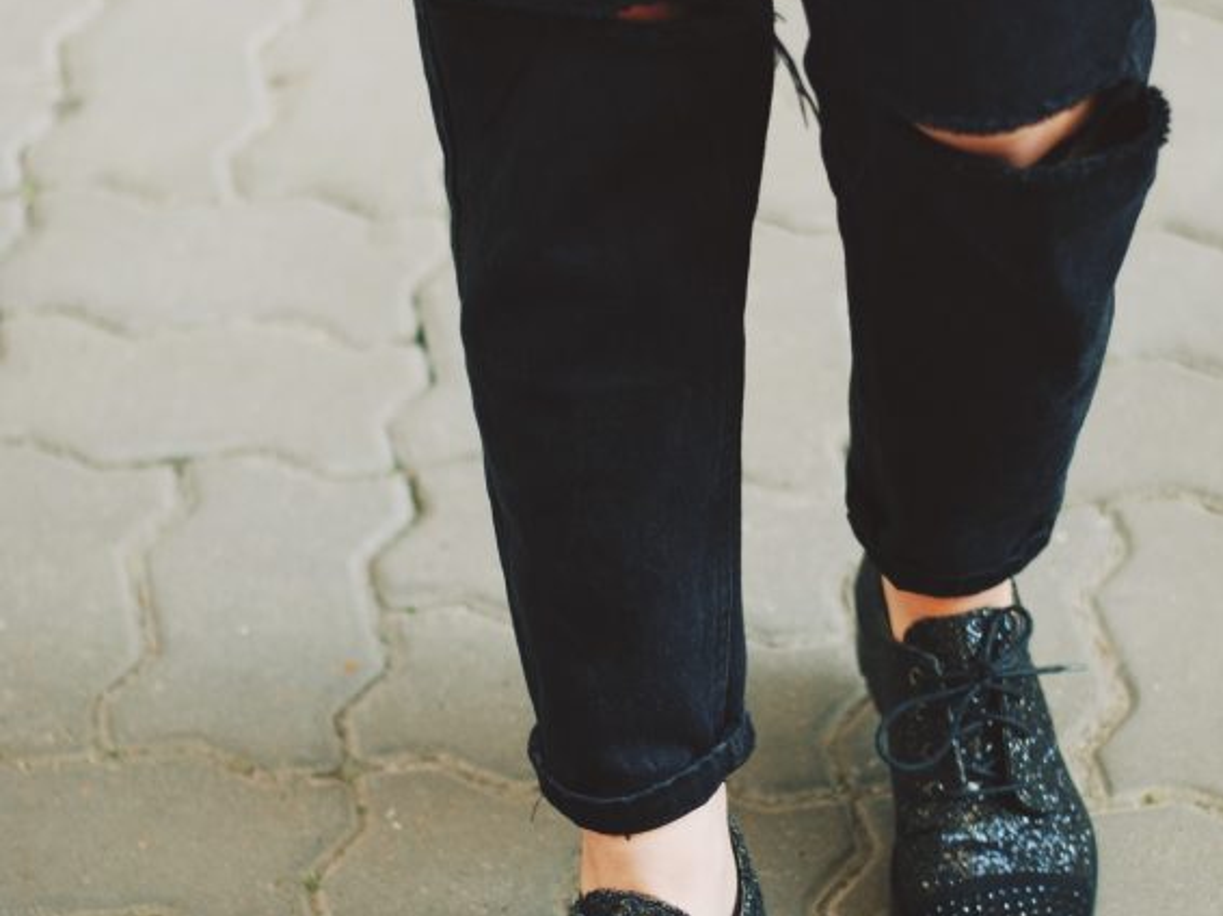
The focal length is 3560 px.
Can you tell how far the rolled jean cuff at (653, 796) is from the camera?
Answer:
5.2 ft
